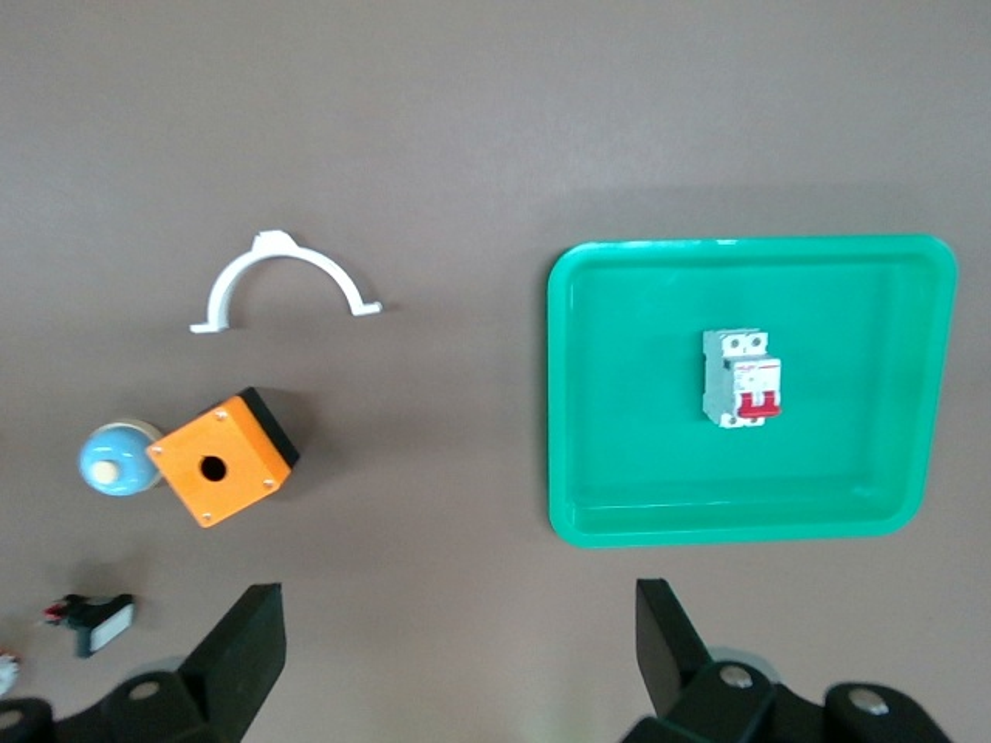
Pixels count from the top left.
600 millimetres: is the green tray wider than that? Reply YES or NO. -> NO
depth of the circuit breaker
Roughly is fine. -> ~453 millimetres
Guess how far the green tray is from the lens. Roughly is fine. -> ~537 millimetres
